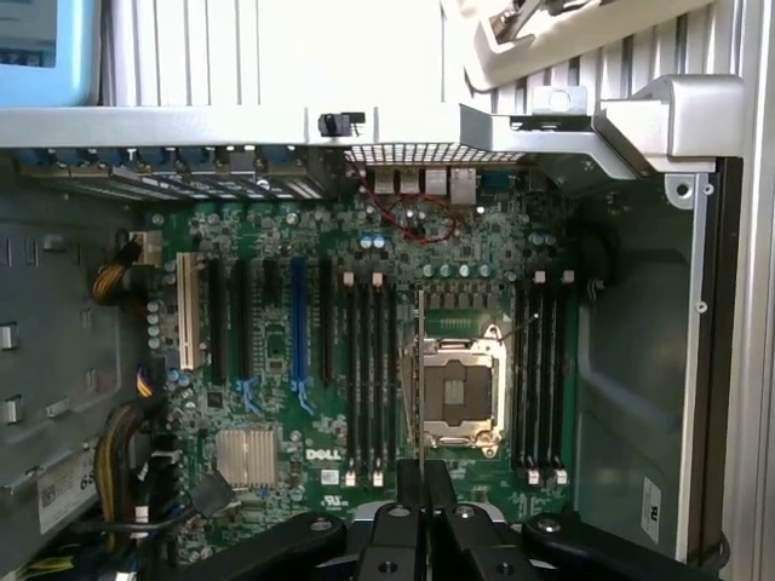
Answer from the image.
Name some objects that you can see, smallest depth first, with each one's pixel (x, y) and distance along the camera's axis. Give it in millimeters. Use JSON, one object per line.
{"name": "black yellow cable bundle", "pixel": [113, 473], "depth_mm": 287}
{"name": "black yellow cable bundle", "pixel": [107, 283], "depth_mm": 290}
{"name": "black cable connector", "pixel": [213, 494], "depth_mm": 309}
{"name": "light blue plastic device", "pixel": [50, 49], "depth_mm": 333}
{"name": "white plastic part", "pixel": [545, 41], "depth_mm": 338}
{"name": "black memory slot", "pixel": [561, 295], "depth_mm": 351}
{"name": "black memory slot", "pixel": [546, 308], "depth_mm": 353}
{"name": "black memory slot", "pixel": [216, 277], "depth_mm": 355}
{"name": "black memory slot", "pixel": [533, 327], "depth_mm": 355}
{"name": "black memory slot", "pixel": [522, 317], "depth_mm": 355}
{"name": "black memory slot", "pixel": [378, 305], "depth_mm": 356}
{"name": "black memory slot", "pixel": [326, 292], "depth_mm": 356}
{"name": "black memory slot", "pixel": [271, 280], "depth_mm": 357}
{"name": "black memory slot", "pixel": [351, 308], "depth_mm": 357}
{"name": "black memory slot", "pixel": [392, 332], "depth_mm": 357}
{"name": "blue expansion slot", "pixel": [299, 378], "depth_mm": 358}
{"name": "black memory slot", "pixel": [242, 322], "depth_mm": 358}
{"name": "black memory slot", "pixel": [363, 341], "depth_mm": 359}
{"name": "green computer motherboard", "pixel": [308, 349], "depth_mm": 361}

